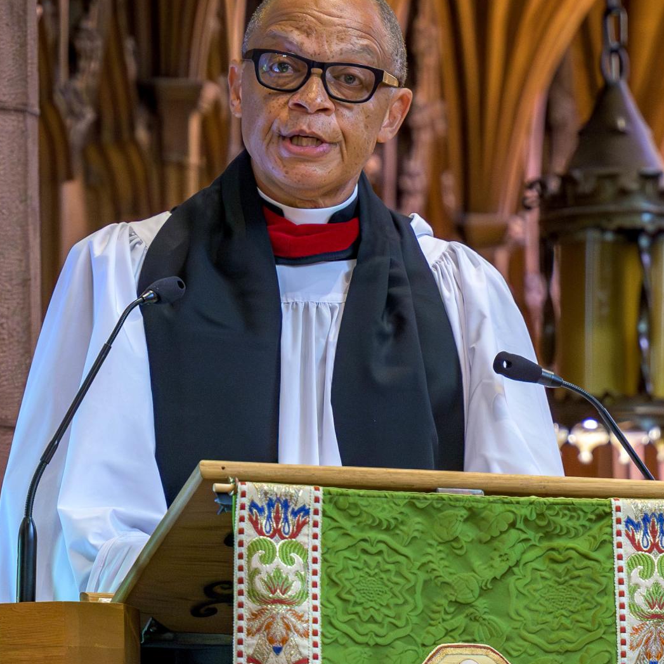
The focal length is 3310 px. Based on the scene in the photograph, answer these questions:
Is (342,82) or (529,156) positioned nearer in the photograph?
(342,82)

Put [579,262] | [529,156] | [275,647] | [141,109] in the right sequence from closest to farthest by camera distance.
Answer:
[275,647] → [579,262] → [141,109] → [529,156]

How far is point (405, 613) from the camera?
427 centimetres

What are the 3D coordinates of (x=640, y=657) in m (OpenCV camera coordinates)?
(0.42, 0.44, 4.45)

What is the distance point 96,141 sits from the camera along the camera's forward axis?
80.3 ft

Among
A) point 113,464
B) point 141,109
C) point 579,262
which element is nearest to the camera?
point 113,464

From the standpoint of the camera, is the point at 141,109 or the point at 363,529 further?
the point at 141,109

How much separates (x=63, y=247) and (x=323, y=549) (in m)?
19.4

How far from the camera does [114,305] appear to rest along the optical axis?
5879 millimetres

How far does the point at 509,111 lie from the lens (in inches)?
1054

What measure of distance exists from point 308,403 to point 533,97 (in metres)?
21.0

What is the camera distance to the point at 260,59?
6080mm

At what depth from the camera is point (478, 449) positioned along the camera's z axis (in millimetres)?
6023

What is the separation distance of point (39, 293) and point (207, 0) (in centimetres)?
1452

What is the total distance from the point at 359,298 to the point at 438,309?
0.88ft

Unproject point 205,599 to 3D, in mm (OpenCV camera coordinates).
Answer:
(-177, 376, 4642)

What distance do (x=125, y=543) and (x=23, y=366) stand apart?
3.80 metres

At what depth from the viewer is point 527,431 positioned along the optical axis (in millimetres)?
6023

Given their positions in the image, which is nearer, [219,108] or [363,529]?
[363,529]

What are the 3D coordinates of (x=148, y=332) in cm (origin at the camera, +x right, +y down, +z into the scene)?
(-33, 0, 588)

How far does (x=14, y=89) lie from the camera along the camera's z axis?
874 cm

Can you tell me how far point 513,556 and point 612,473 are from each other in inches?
963

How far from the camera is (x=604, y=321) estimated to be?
44.9 feet
